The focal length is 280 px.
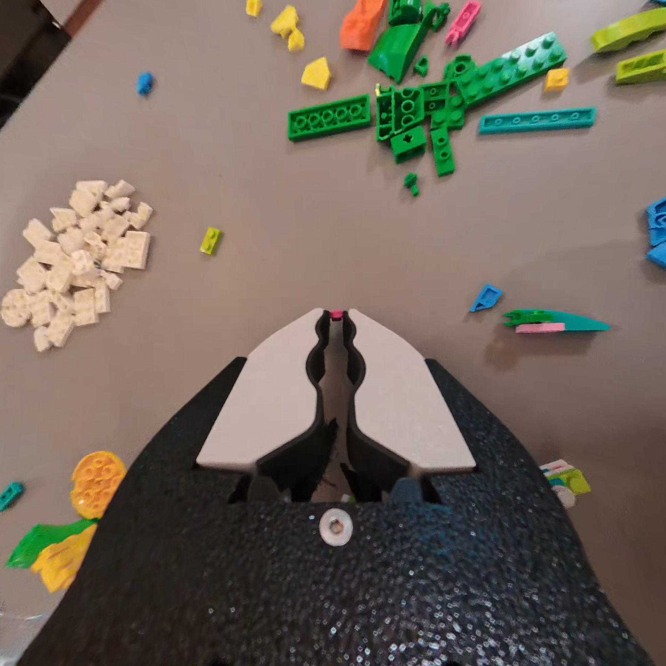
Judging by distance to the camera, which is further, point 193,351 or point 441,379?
point 193,351

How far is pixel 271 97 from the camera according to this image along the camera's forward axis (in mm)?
174

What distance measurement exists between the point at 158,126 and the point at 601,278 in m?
0.277

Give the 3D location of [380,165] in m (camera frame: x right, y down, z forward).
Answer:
(0.026, -0.092, 0.154)

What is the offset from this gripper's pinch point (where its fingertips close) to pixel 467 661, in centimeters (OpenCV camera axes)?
(1.7, 5.3, -10.7)

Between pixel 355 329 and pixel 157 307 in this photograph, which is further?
pixel 157 307

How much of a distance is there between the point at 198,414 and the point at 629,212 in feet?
0.627

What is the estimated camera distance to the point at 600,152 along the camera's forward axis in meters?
0.129

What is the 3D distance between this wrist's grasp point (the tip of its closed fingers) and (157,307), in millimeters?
121

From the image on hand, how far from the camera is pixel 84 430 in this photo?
0.612 feet

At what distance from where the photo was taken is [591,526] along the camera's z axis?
0.390 feet

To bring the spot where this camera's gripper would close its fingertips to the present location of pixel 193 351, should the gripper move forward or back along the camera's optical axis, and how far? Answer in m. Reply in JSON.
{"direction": "forward", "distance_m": 0.029}

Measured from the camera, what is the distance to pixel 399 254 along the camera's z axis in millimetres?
148

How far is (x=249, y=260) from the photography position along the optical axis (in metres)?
0.169

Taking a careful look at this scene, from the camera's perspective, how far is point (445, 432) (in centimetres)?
7.1

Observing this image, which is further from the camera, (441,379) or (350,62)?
(350,62)

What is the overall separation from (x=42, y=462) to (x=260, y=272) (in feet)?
0.666

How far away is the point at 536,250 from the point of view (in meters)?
0.132

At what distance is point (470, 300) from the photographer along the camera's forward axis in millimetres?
138

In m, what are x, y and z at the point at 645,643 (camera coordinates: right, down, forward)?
(0.125, 0.124, 0.112)

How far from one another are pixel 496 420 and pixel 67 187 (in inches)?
12.09

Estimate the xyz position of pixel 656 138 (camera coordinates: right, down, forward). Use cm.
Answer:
(14.4, -8.6, 12.4)

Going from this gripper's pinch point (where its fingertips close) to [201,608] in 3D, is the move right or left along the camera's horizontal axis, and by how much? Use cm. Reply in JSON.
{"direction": "left", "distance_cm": 2.0}

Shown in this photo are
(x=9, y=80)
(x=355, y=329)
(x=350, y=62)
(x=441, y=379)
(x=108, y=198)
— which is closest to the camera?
(x=441, y=379)

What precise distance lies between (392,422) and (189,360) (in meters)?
0.144

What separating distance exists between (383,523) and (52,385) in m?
0.253

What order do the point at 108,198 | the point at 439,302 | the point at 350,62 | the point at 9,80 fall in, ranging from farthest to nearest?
1. the point at 9,80
2. the point at 108,198
3. the point at 350,62
4. the point at 439,302
